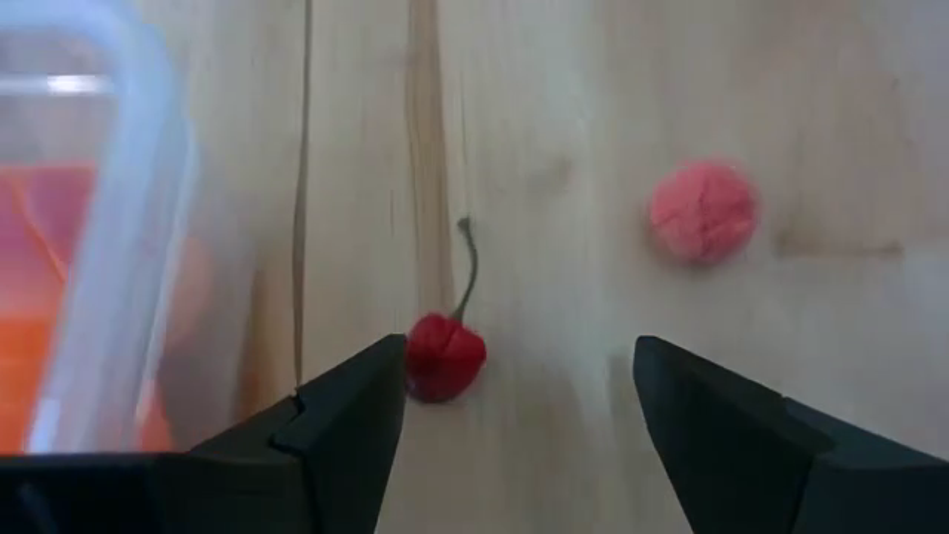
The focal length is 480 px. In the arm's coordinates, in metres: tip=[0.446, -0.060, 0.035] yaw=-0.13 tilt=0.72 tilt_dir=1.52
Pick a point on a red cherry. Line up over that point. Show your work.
Red cherry: at (444, 356)
Where the gripper would land: (522, 374)
Error right in the picture: about -0.019 m
Error up in the picture: about 0.002 m
Picture right, in the arm's axes = (cos(yaw), sin(yaw)) = (cos(-0.13), sin(-0.13)) = (0.992, -0.130)
Picture up, in the arm's axes = (-sin(yaw), cos(yaw)) = (0.130, 0.992)
Move = error right * picture right + error up * picture up = -0.019 * (0.992, -0.130) + 0.002 * (0.130, 0.992) = (-0.019, 0.004) m
Goal = tip + move = (0.446, -0.060) + (-0.019, 0.004) = (0.427, -0.056) m
Distance to move = sqrt((-0.019)^2 + 0.004^2) = 0.019 m
Lined up before moving (within 0.02 m)? 0.019 < 0.02, so yes
